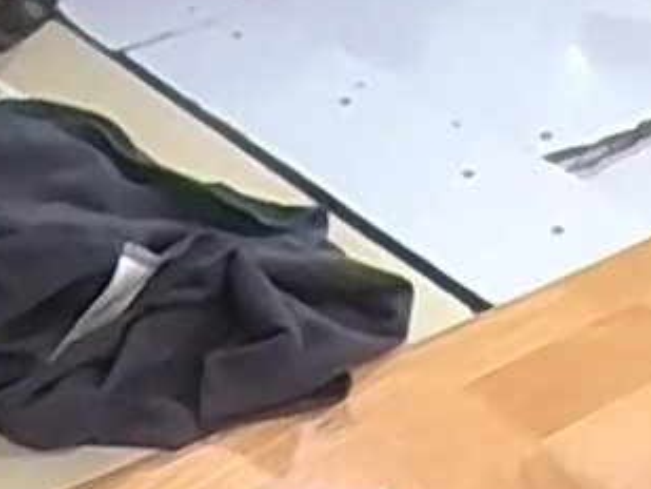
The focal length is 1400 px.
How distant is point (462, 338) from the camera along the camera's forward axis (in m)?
0.765

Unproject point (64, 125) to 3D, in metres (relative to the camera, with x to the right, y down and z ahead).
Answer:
(-0.153, -0.070, 0.812)

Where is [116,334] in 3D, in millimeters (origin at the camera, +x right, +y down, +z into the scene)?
(-105, 45, 700)

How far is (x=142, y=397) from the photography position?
0.689 metres

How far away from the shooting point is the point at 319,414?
707 mm

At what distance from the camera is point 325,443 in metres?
0.692

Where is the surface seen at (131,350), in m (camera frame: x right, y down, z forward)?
(-0.097, 0.053, 0.695)

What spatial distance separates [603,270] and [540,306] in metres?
0.057

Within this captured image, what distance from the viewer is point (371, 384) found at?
72.8 cm

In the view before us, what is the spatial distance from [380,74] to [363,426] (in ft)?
2.606

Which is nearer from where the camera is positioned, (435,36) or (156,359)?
(156,359)

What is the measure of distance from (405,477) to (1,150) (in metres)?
0.302

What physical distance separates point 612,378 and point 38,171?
0.334 metres

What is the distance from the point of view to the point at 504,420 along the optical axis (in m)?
0.711

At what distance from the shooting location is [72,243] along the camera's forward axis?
0.688 metres

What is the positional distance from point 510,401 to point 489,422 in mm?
23

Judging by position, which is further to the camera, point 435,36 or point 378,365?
point 435,36

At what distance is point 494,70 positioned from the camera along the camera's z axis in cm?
152.0

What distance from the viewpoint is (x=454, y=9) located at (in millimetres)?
1440

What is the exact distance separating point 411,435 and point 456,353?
0.076 m
